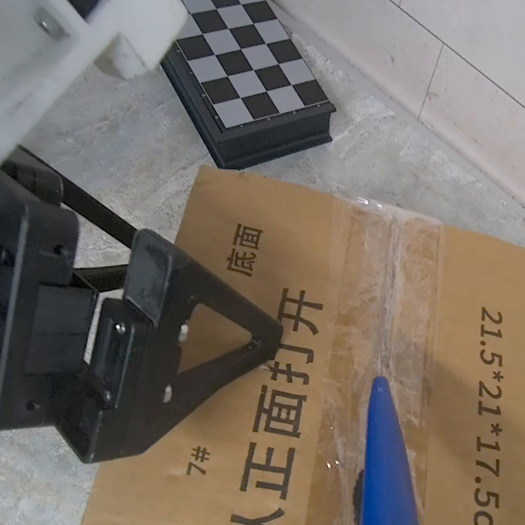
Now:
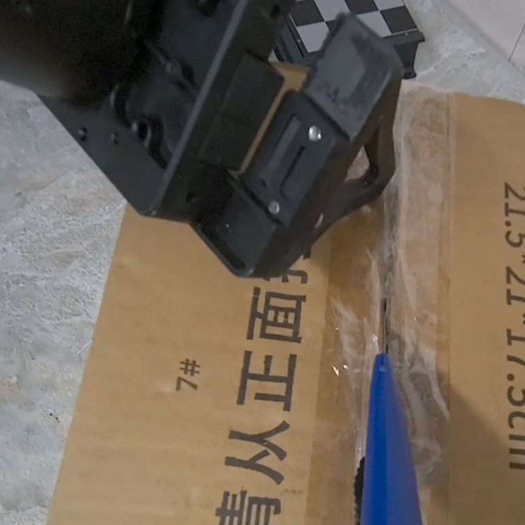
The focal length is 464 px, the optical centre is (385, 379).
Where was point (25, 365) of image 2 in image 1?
out of view
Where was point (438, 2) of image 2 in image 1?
[348, 70]
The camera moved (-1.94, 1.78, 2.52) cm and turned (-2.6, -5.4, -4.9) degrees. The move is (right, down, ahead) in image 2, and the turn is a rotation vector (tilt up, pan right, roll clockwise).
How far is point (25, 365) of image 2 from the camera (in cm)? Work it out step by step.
Match in image 1: out of view, so can't triangulate
Depth ~ 33.0 cm
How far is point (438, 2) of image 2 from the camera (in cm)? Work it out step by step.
Match in image 1: (348, 70)
Lens distortion: small, but non-square pixels can throw off triangulation
Depth ~ 50.1 cm
